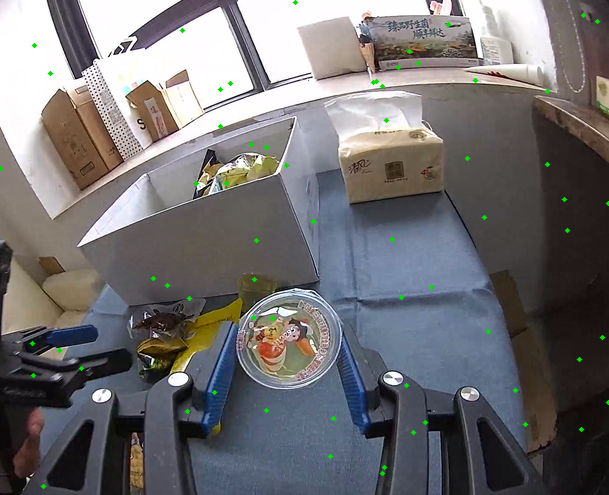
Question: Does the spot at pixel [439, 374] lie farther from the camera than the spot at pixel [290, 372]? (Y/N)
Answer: Y

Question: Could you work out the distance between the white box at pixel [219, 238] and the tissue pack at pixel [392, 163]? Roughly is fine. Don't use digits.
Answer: twenty-two centimetres

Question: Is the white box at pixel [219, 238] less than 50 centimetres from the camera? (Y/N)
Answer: Y

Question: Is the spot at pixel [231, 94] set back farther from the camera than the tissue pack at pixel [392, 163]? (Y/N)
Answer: Y

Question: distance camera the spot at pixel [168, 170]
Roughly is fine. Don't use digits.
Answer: forty centimetres

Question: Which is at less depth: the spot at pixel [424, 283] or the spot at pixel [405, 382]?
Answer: the spot at pixel [405, 382]

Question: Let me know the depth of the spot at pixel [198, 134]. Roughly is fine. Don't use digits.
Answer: forty-eight centimetres

